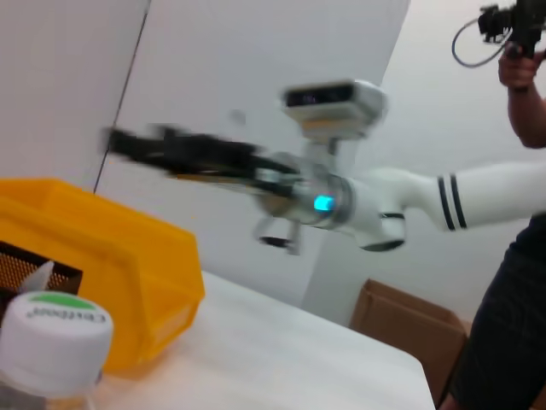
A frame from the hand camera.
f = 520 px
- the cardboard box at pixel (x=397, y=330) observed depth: 276.3 cm
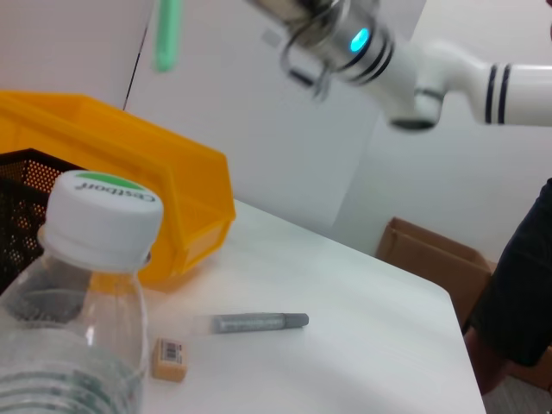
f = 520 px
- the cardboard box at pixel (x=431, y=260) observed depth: 276.7 cm
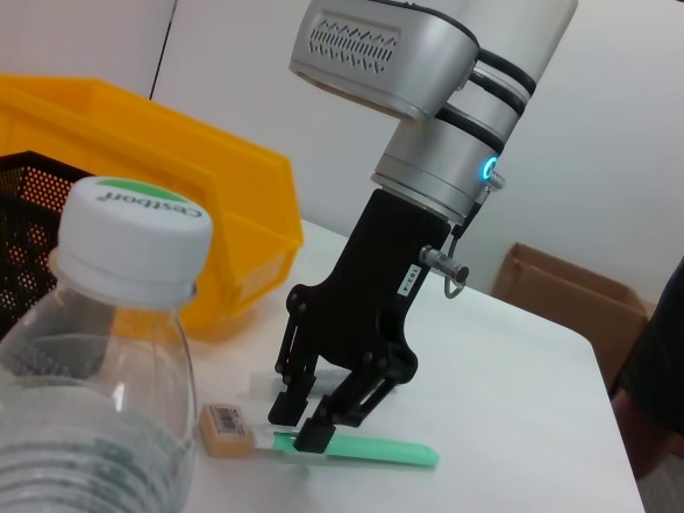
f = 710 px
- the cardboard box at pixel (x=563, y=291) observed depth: 276.1 cm
